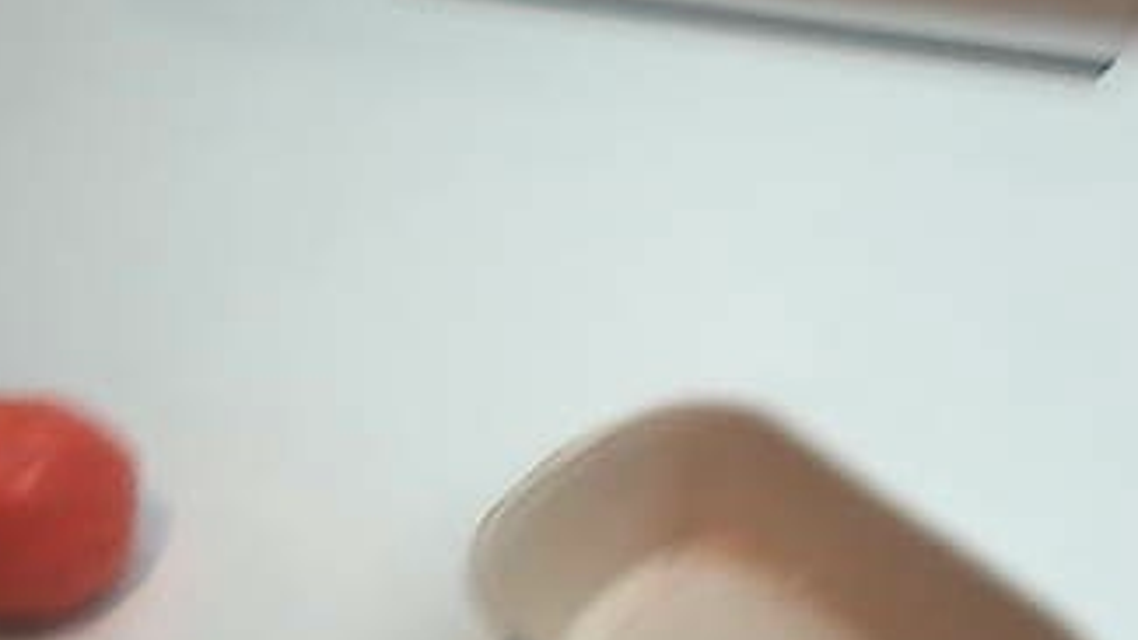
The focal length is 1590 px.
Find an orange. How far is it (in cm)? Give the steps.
Pixel: (15, 494)
Opposite edges: (10, 400), (10, 620)
Size in the image = 620 - 400 = 220 px
Physical size ≈ 7.1 cm
Distance from the camera = focal length · physical size / size in the image = 1590 · 7.1 / 220 = 51.3 cm
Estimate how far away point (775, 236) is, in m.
0.652
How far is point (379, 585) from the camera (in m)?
0.528
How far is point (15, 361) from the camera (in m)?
0.648
